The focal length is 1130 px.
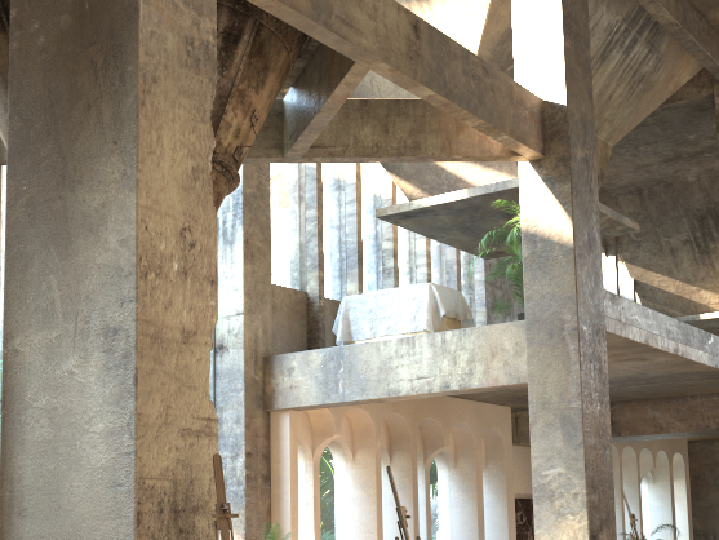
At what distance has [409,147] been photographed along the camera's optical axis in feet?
40.5

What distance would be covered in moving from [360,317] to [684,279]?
1270 cm

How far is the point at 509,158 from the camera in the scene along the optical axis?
12.4 m

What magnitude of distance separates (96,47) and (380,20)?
408cm

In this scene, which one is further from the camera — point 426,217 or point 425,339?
point 426,217

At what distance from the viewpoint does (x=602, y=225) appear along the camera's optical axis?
17.0 meters

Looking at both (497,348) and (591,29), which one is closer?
(497,348)

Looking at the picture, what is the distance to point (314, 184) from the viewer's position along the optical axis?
16193mm

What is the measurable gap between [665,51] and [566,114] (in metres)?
6.44

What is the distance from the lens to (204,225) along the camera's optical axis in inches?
251

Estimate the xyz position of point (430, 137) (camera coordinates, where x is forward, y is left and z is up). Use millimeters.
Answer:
(12397, -761, 1408)

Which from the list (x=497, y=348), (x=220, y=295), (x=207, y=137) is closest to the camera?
(x=207, y=137)

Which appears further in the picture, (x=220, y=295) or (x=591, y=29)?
(x=591, y=29)

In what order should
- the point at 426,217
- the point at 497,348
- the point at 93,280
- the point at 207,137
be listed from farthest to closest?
the point at 426,217
the point at 497,348
the point at 207,137
the point at 93,280

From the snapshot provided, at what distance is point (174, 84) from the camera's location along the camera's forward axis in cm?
636

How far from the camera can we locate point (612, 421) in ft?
62.7

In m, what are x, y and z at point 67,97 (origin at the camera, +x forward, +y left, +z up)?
(6.45, 1.64, 0.96)

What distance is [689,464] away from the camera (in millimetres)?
27395

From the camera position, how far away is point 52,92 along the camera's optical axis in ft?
21.5

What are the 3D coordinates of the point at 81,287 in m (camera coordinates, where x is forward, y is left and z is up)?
(6.12, 1.50, -0.10)

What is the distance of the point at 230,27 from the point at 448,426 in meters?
9.66

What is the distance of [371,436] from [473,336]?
11.9 feet

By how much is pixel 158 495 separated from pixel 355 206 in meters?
11.4
